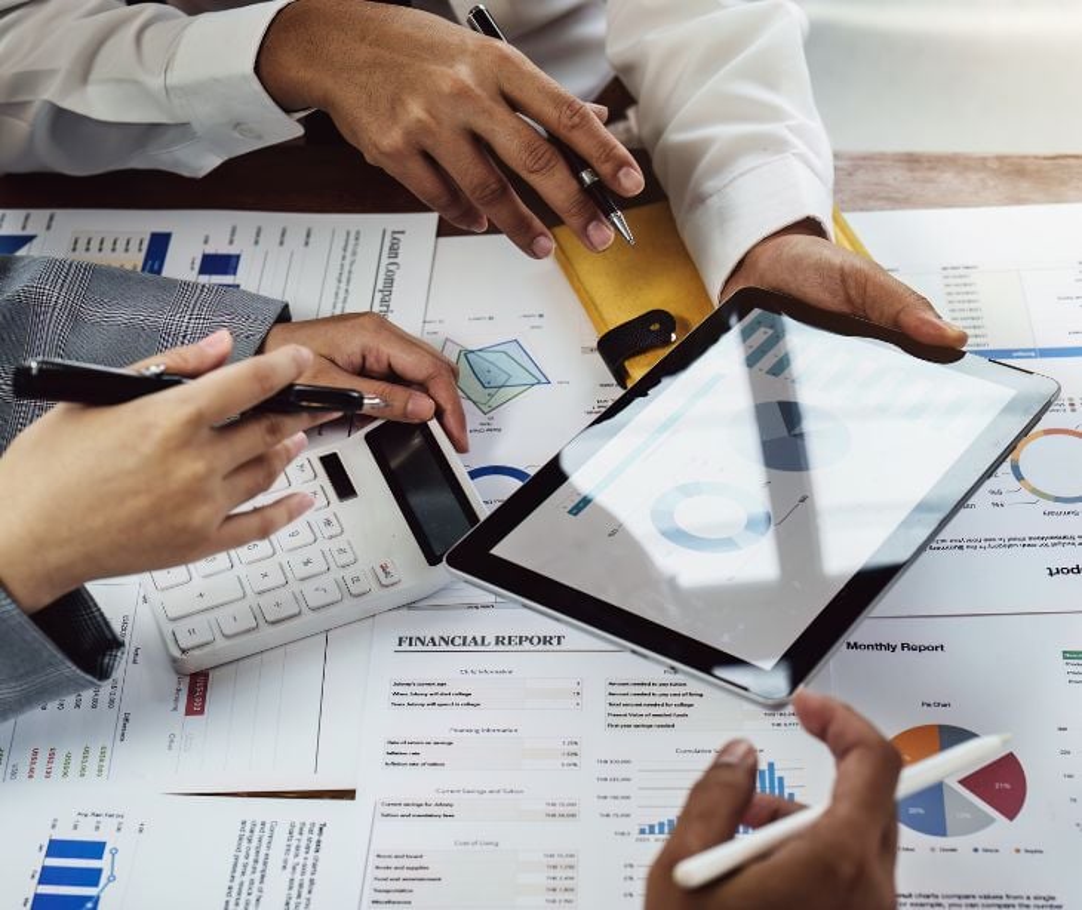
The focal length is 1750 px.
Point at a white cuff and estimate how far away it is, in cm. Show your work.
Position in the image: (750, 215)
Endpoints: (691, 254), (815, 175)
Span in the image = √((815 − 691)² + (254 − 175)²) = 147 px
True span ≈ 7.5 cm
Depth = focal length × true span ÷ span in the image = 1750 × 7.5 ÷ 147 = 89.3 cm
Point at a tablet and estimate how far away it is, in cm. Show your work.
Position in the image: (755, 489)
Endpoints: (506, 596), (1044, 378)
Span in the image = √((1044 − 506)² + (596 − 378)²) = 580 px
True span ≈ 24.6 cm
Depth = focal length × true span ÷ span in the image = 1750 × 24.6 ÷ 580 = 74.2 cm
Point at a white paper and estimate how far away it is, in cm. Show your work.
Position in the image: (528, 356)
Endpoints: (495, 599), (504, 237)
Span in the image = √((504 − 495)² + (599 − 237)²) = 362 px
True span ≈ 18.4 cm
Depth = focal length × true span ÷ span in the image = 1750 × 18.4 ÷ 362 = 89.0 cm
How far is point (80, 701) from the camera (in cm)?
78.5
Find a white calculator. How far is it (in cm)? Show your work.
Position in the image: (325, 549)
Endpoints: (168, 646), (461, 466)
Span in the image = √((461 − 168)² + (646 − 466)²) = 344 px
True span ≈ 15.7 cm
Depth = focal length × true span ÷ span in the image = 1750 × 15.7 ÷ 344 = 79.9 cm
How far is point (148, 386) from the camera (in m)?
0.701
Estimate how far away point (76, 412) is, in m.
0.706
